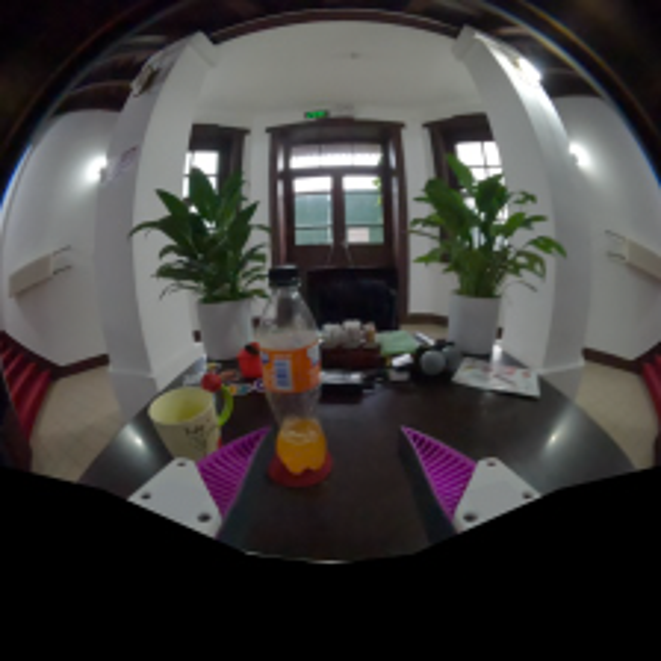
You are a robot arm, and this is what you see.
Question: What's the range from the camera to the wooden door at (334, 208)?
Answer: Roughly 349 centimeters.

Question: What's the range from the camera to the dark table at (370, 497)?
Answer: Roughly 25 centimeters.

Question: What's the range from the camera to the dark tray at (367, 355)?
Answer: Roughly 61 centimeters.

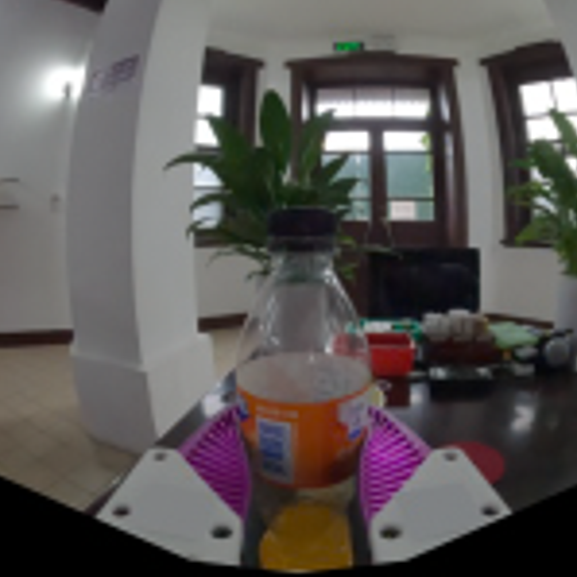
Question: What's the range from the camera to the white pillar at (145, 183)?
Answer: Roughly 122 centimeters.

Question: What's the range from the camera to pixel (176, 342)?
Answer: Roughly 150 centimeters.

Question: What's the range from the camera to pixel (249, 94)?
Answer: Roughly 342 centimeters.

